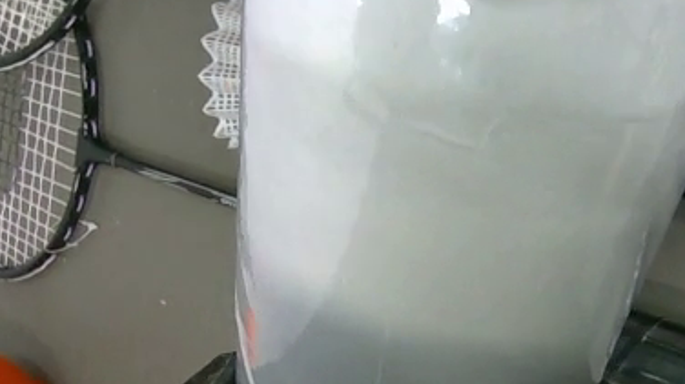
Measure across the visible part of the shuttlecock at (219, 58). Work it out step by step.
True size ~ 6.0 cm
Edges: (218, 137), (221, 2)
Size in the image = sqrt((221 - 218)**2 + (137 - 2)**2) = 135 px
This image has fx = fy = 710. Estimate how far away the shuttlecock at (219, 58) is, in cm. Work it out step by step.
Distance from the camera = focal length * true size / size in the image = 710 * 6.0 / 135 = 31.6 cm
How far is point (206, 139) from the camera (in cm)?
33.2
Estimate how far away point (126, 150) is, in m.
0.363
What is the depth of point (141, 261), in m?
0.366
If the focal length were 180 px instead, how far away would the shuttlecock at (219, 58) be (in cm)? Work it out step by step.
Distance from the camera = focal length * true size / size in the image = 180 * 6.0 / 135 = 8.0 cm
